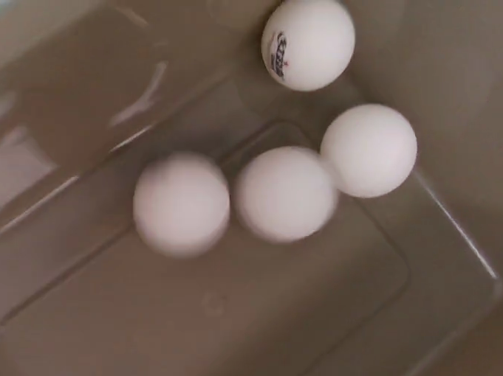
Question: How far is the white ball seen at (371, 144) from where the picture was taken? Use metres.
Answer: ~0.271 metres

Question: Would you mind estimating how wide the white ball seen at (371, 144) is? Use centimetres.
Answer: ~3.7 centimetres

